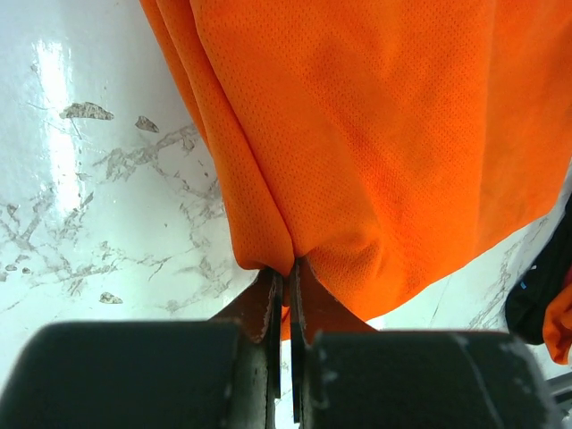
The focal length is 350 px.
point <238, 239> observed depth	12 centimetres
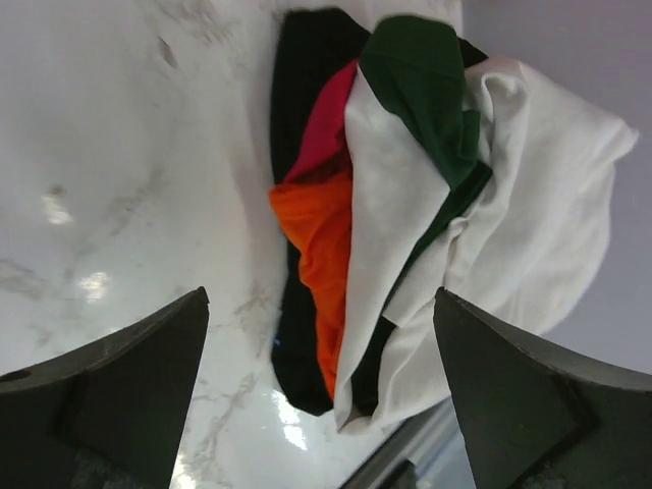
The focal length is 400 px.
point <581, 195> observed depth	28 centimetres
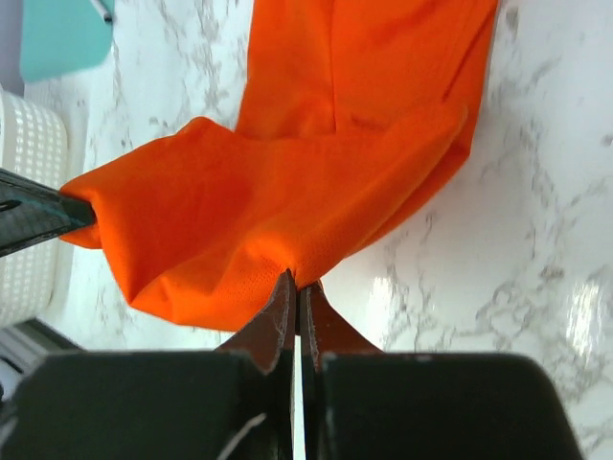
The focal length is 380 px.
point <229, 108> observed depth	36 centimetres
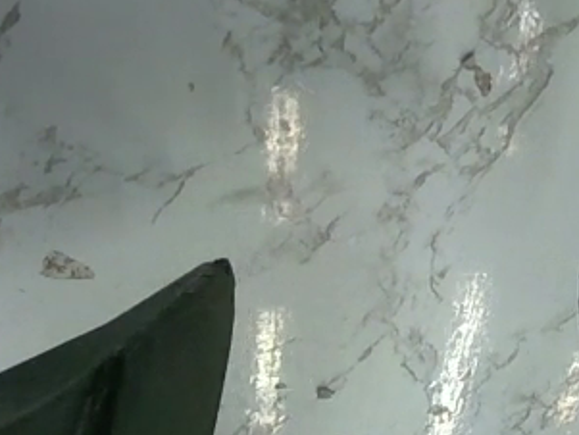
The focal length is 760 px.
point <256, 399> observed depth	21 centimetres
